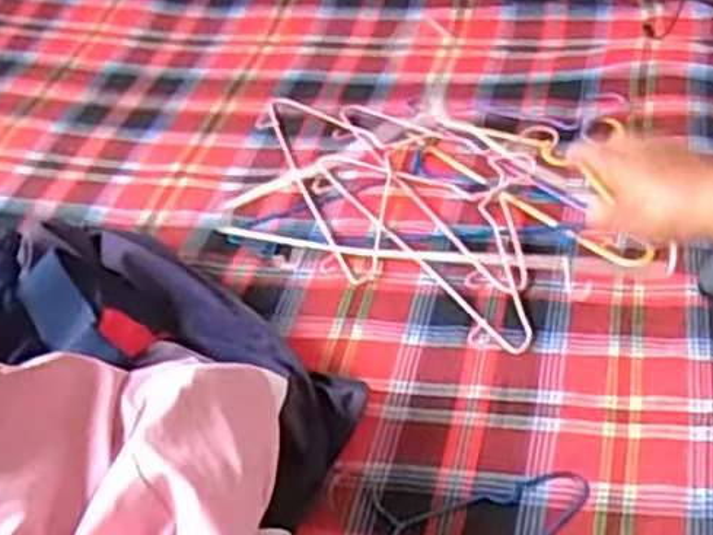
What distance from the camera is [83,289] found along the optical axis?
3.129ft

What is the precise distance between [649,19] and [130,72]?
2.449 feet

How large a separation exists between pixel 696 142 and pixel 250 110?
0.580 metres

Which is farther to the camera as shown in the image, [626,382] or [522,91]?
[522,91]

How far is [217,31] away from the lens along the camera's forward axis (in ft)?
4.805

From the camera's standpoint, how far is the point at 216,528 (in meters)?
0.699

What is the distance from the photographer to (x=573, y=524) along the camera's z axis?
2.687 ft

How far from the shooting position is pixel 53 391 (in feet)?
2.522

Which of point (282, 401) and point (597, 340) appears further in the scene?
point (597, 340)

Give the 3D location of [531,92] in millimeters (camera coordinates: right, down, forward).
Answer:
(233, -233, 1255)

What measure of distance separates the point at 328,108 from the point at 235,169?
158 millimetres

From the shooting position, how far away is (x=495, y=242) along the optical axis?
1.065 meters

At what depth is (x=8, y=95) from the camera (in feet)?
4.544

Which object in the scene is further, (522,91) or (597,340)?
(522,91)

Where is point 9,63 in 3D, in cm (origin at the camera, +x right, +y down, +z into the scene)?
(-50.5, -30.2, 144.7)

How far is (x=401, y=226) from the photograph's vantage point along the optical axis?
109.5cm

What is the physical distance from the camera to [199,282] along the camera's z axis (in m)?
0.998

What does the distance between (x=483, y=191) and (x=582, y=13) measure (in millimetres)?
404

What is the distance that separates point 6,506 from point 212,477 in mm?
140

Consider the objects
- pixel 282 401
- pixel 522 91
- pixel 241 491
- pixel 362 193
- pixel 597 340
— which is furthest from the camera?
pixel 522 91

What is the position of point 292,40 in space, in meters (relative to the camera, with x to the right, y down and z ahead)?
(-0.093, -0.338, 1.422)

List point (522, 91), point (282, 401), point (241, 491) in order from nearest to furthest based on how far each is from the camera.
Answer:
point (241, 491), point (282, 401), point (522, 91)

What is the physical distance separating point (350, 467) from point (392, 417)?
6.2 centimetres
